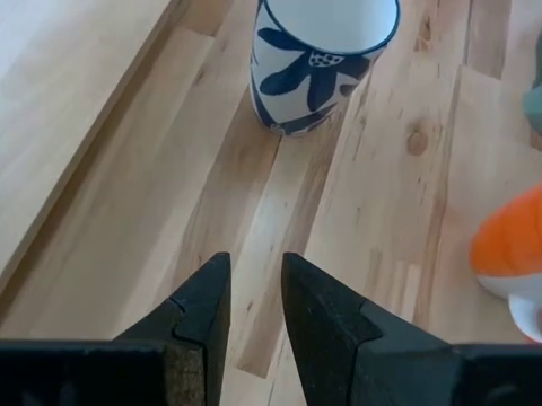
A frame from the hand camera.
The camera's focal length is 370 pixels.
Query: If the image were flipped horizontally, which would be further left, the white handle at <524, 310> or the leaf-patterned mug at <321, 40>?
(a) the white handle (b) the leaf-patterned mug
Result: (a) the white handle
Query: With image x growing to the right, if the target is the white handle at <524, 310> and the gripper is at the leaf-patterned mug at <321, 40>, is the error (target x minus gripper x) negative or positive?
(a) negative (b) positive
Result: (b) positive
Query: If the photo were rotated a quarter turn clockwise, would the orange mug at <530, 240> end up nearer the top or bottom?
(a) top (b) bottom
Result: (b) bottom
